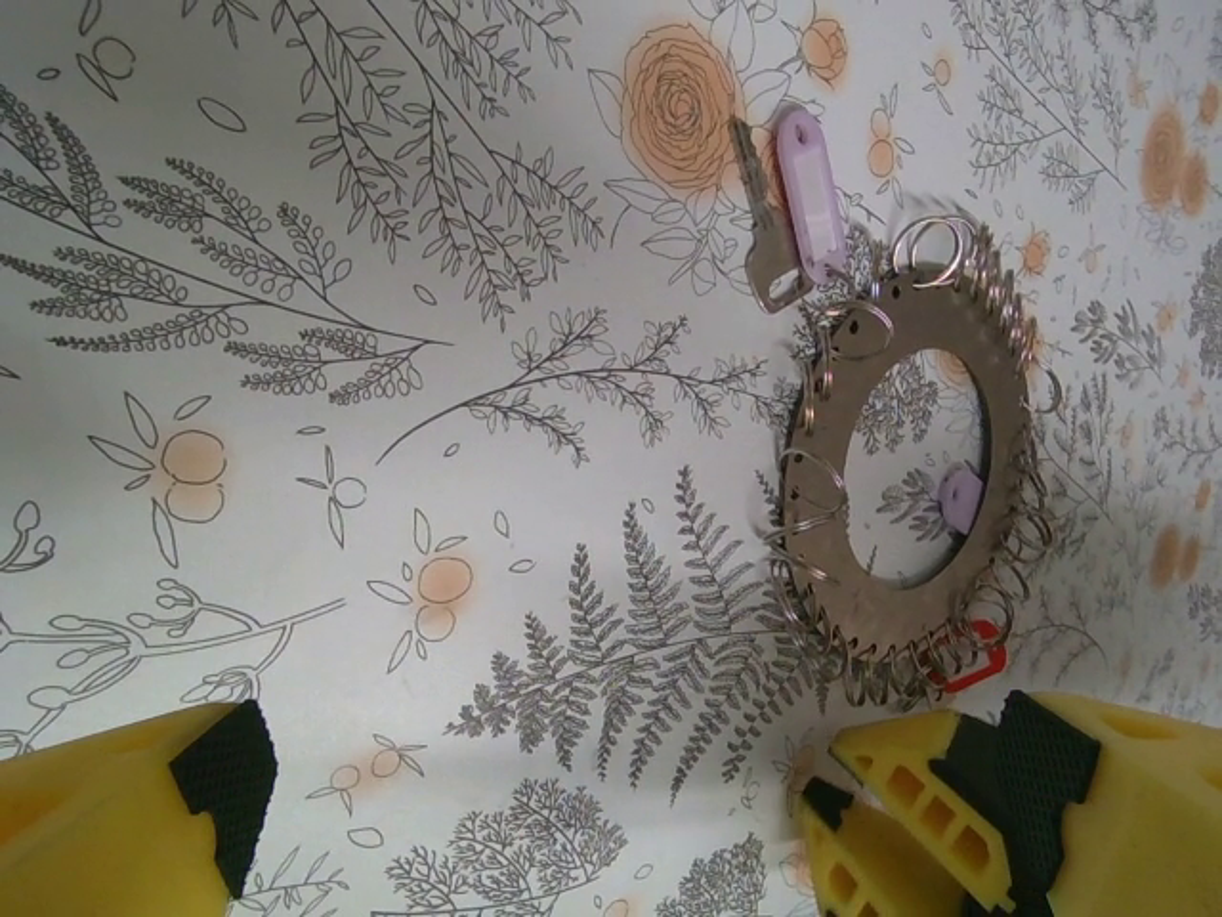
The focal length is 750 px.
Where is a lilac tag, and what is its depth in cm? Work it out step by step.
Position in the image: (961, 491)
Edges: (948, 524), (970, 471)
Apparent size = √((970 − 948)² + (524 − 471)²) = 57 px
Physical size ≈ 2.3 cm
Depth = focal length × physical size ÷ apparent size = 750 × 2.3 ÷ 57 = 30.3 cm
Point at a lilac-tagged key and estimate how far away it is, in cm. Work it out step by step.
Position in the image: (799, 134)
Edges: (793, 109), (826, 268)
Apparent size = √((826 − 793)² + (268 − 109)²) = 162 px
Physical size ≈ 4.5 cm
Depth = focal length × physical size ÷ apparent size = 750 × 4.5 ÷ 162 = 20.8 cm
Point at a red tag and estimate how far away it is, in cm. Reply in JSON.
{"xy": [995, 660], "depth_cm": 32.3}
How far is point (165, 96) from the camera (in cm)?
12.6
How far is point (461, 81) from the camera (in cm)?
15.4
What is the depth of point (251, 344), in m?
0.139
